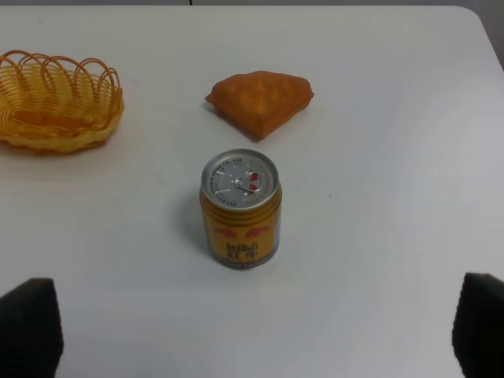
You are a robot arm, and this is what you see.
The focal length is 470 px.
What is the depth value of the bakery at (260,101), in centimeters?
approximately 49 cm
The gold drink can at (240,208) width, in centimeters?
approximately 6 cm
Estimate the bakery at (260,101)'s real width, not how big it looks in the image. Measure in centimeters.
approximately 8 cm
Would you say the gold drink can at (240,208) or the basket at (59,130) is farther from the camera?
the basket
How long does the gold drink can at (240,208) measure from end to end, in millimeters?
approximately 102 mm
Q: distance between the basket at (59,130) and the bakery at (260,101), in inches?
approximately 8 in
